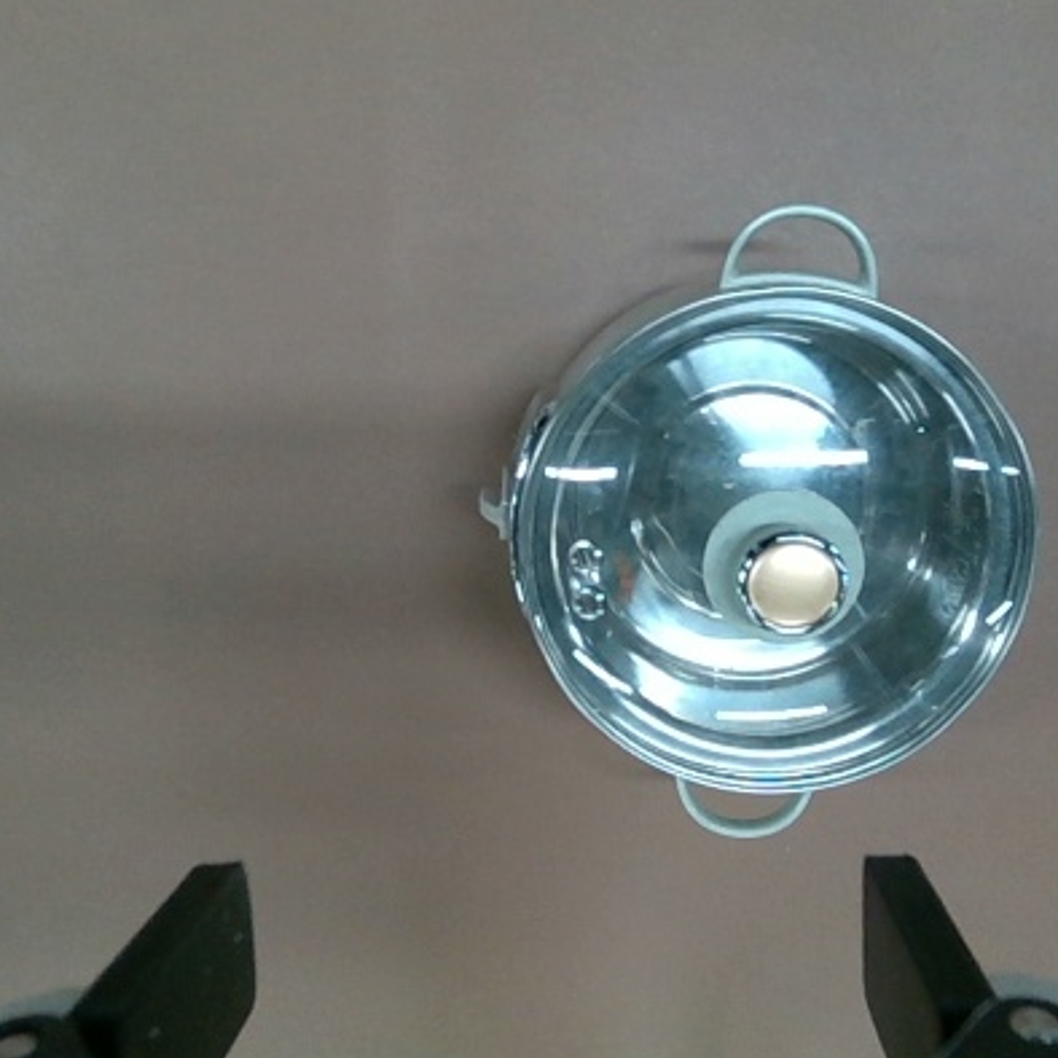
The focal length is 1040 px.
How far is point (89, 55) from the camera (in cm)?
56.3
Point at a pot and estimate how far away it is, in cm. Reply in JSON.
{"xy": [769, 549], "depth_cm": 43.9}
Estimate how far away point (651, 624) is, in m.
0.544
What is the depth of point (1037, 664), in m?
0.627
